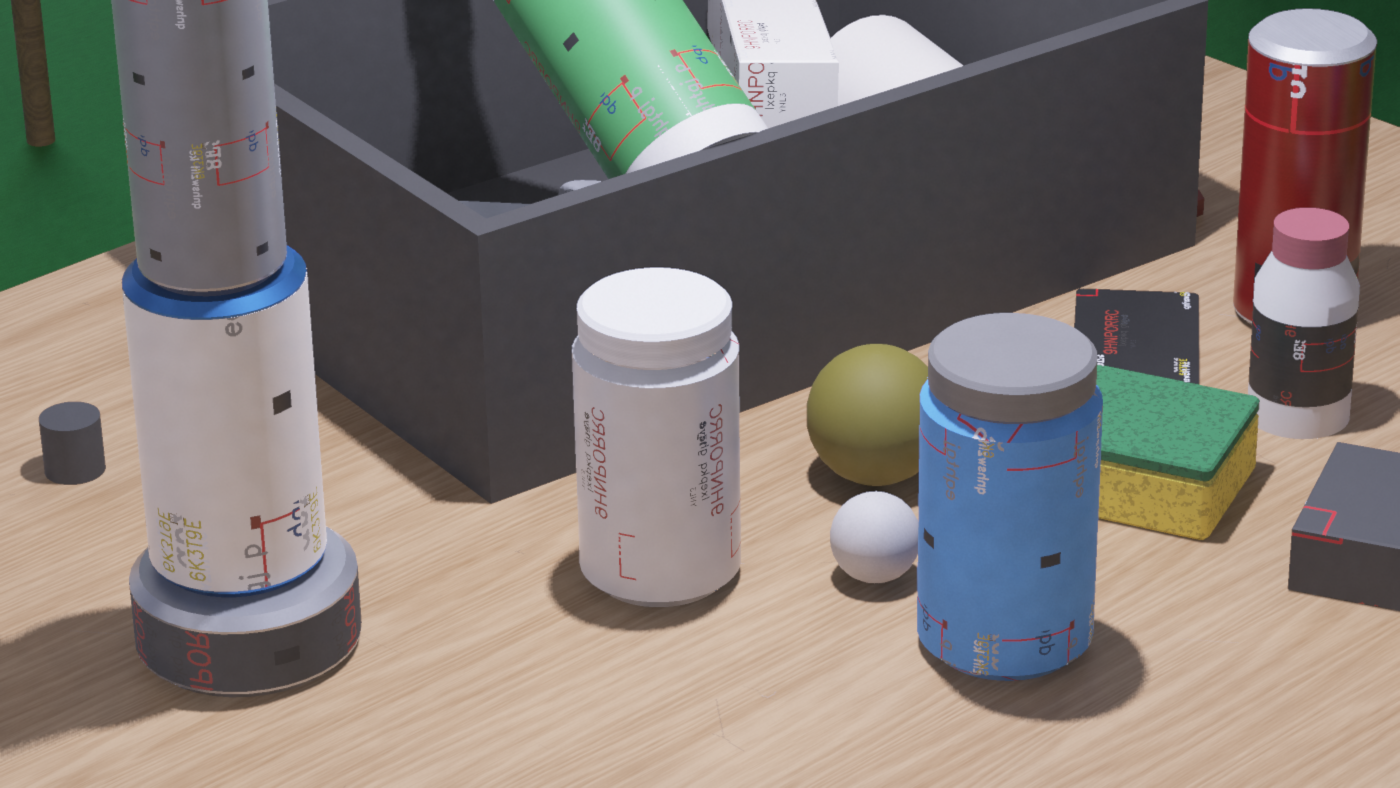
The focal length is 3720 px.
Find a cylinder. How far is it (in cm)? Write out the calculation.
Position in the image: (72, 443)
Opposite edges: (67, 402), (76, 484)
Size in the image = √((76 - 67)² + (484 - 402)²) = 82 px
Physical size ≈ 3.4 cm
Distance from the camera = focal length · physical size / size in the image = 3720 · 3.4 / 82 = 154.2 cm
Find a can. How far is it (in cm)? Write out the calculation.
Position in the image: (1302, 131)
Opposite edges: (1241, 164), (1365, 171)
Size in the image = √((1365 - 1241)² + (171 - 164)²) = 124 px
Physical size ≈ 5.2 cm
Distance from the camera = focal length · physical size / size in the image = 3720 · 5.2 / 124 = 156.0 cm
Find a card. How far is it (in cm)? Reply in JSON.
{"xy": [1142, 330], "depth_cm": 161.1}
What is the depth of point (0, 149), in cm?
362.1
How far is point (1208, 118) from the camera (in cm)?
180.5
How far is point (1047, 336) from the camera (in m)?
1.34
